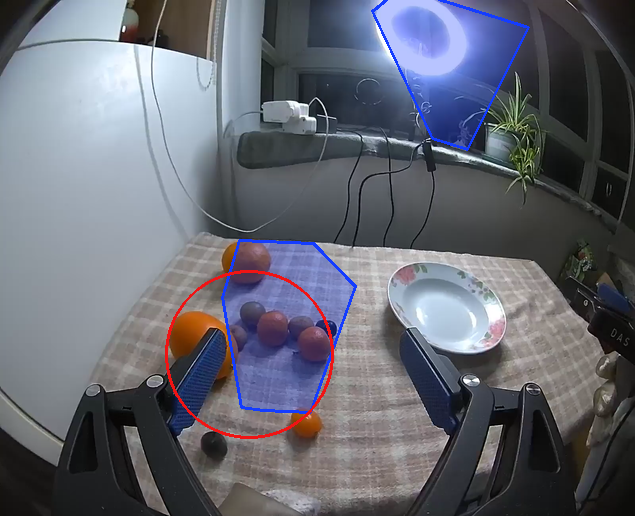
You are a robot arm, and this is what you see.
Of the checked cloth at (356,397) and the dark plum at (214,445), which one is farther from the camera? checked cloth
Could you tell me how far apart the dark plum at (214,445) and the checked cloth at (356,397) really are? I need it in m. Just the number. 0.139
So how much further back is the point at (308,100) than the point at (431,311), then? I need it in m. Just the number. 0.780
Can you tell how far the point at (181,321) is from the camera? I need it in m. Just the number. 0.205
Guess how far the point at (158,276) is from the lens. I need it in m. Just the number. 0.355
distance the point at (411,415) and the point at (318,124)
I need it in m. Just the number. 0.542
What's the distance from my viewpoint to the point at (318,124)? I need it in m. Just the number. 0.477
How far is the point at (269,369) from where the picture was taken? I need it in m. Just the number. 0.233
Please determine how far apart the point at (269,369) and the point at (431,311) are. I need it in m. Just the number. 0.223
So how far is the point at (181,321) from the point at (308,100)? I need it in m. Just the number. 1.269
